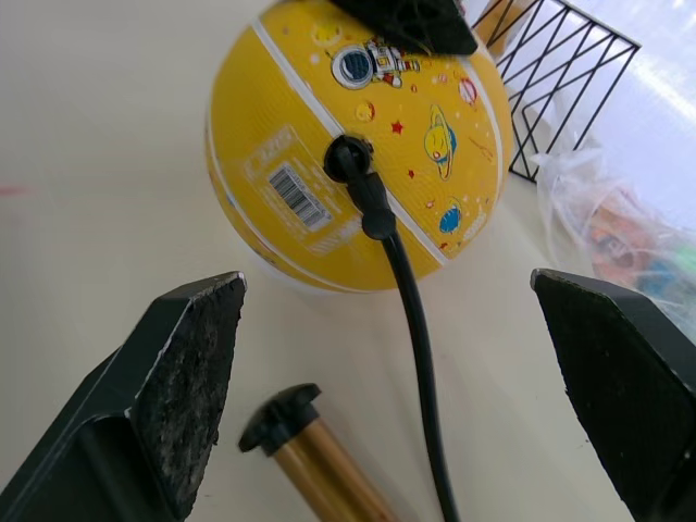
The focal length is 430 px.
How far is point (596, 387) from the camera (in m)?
0.077
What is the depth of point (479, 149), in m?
0.199
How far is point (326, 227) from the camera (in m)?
0.191
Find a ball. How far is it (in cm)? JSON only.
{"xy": [308, 76], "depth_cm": 17.5}
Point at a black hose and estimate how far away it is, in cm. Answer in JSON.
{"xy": [393, 245], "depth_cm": 18.1}
